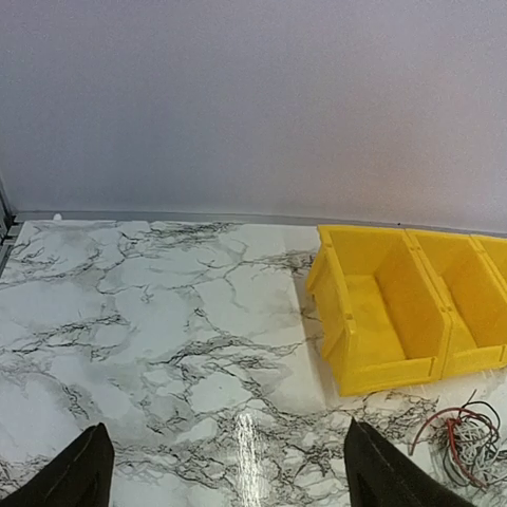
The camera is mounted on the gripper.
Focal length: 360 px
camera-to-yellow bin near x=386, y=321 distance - 40 centimeters
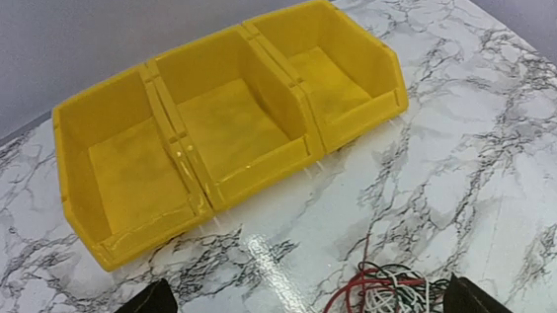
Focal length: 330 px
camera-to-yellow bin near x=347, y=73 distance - 43 centimeters
